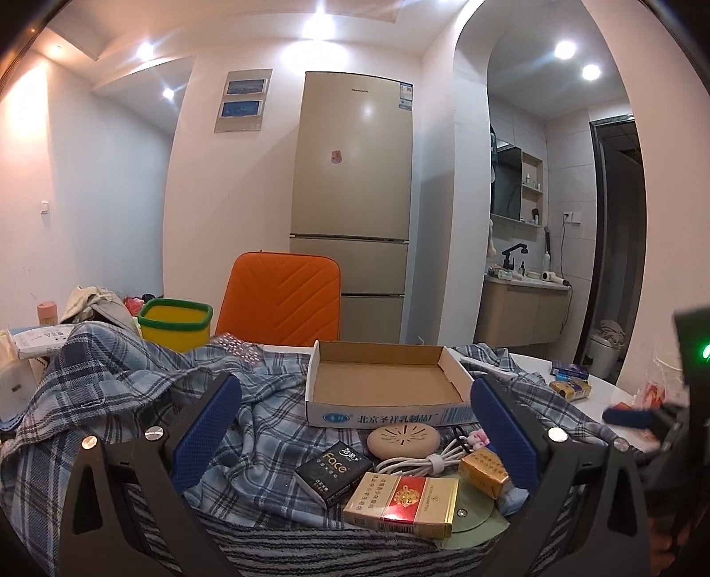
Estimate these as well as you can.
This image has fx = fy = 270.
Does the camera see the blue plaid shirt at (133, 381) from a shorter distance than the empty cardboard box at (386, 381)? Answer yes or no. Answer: yes
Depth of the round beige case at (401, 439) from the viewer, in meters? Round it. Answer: Relative to the camera, the round beige case at (401, 439) sits at a depth of 0.27m.
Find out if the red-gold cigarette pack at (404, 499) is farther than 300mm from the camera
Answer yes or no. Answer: no
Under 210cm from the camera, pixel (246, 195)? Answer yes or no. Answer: yes
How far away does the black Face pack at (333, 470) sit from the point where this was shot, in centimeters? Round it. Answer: The black Face pack at (333, 470) is at a depth of 22cm.
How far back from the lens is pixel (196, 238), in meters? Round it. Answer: The range from the camera to pixel (196, 238) is 1.52m.
